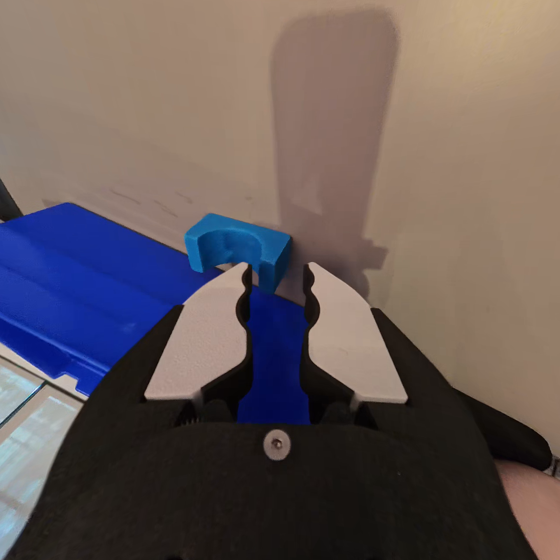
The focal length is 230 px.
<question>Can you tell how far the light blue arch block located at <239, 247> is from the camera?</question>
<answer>The light blue arch block located at <239, 247> sits about 16.2cm away.</answer>
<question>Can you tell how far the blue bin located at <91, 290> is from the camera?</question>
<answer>The blue bin located at <91, 290> sits about 14.4cm away.</answer>
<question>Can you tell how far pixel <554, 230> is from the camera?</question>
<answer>Pixel <554, 230> sits about 10.2cm away.</answer>
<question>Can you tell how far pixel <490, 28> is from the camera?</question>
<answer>Pixel <490, 28> sits about 7.4cm away.</answer>
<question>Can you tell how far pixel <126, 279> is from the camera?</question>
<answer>Pixel <126, 279> sits about 15.9cm away.</answer>
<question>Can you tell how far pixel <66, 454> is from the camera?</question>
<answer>Pixel <66, 454> sits about 5.0cm away.</answer>
